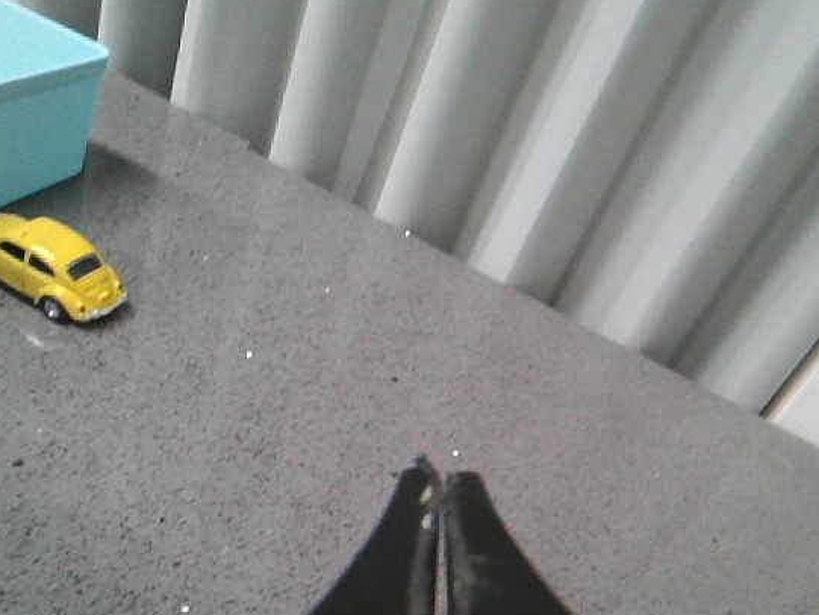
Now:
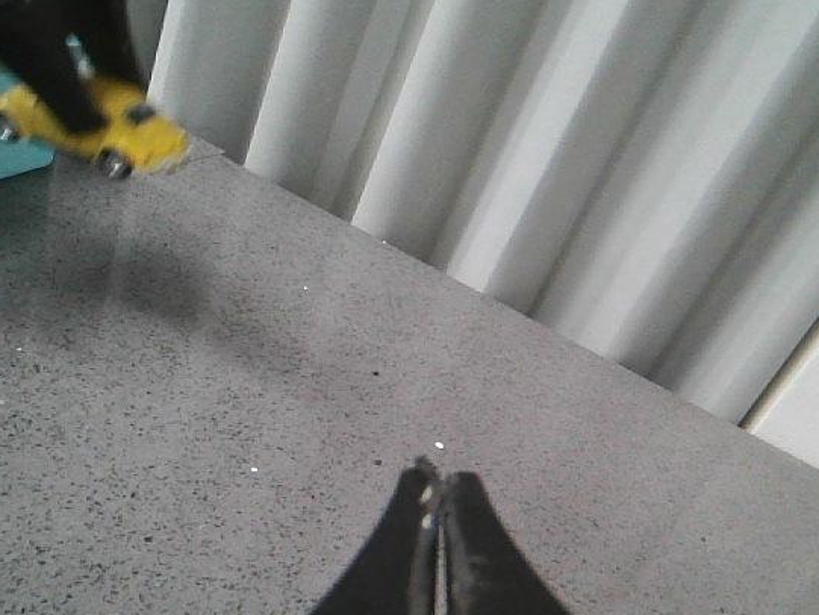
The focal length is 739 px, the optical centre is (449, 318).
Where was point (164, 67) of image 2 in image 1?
[187, 61]
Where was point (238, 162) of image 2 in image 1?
[262, 155]
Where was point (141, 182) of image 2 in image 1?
[168, 185]
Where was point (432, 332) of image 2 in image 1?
[452, 330]
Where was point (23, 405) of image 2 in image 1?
[59, 432]
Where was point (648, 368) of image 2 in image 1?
[670, 357]
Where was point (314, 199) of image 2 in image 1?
[337, 190]
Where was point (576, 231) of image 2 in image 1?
[598, 220]
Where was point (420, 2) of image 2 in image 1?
out of view
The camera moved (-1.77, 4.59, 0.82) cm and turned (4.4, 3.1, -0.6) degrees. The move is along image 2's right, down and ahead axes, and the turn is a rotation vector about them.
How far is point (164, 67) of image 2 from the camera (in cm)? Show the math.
In image 1: (187, 61)
Lens distortion: small
With the camera's turn undone = (187, 61) rotated by (-4.4, -3.1, 0.6) degrees = (150, 116)
Shift in y = 116 - 67 = 49 px
Pixels from centre = 116 - 318 = -202 px
Depth = (focal length * move down - pixels from centre * move ahead) / shift = (739 * 4.59 - (-202) * 0.82) / 49 = (3392.01 - (-165.64)) / 49 = 3557.65 / 49 = 72.6 cm
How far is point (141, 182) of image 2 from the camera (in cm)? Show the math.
In image 1: (168, 185)
Lens distortion: small
With the camera's turn undone = (168, 185) rotated by (-4.4, -3.1, 0.6) degrees = (126, 237)
Shift in y = 237 - 182 = 55 px
Pixels from centre = 237 - 318 = -81 px
Depth = (focal length * move down - pixels from centre * move ahead) / shift = (739 * 4.59 - (-81) * 0.82) / 55 = (3392.01 - (-66.42)) / 55 = 3458.43 / 55 = 62.9 cm
